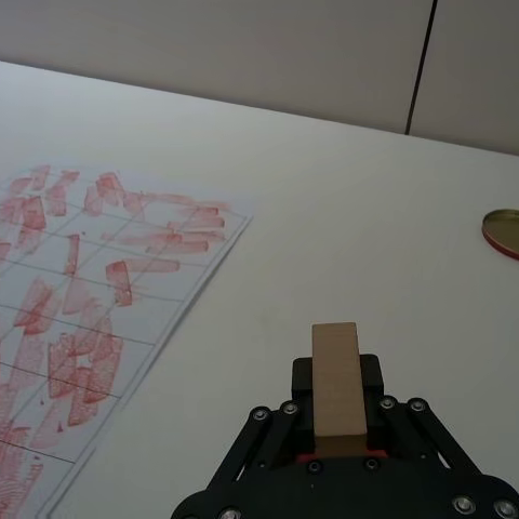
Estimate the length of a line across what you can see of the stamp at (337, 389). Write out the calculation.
Physical size ≈ 1.8 cm
Endpoints: (312, 391), (363, 388)
Apparent size = √((363 − 312)² + (391 − 388)²) = 51 px
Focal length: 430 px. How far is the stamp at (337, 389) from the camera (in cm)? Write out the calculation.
Distance from the camera = focal length × physical size ÷ apparent size = 430 × 1.8 ÷ 51 = 15.2 cm
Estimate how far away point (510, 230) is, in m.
0.34
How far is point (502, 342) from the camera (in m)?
0.25
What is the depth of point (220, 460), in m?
0.19
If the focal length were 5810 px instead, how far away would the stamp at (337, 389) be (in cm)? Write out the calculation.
Distance from the camera = focal length × physical size ÷ apparent size = 5810 × 1.8 ÷ 51 = 205.1 cm
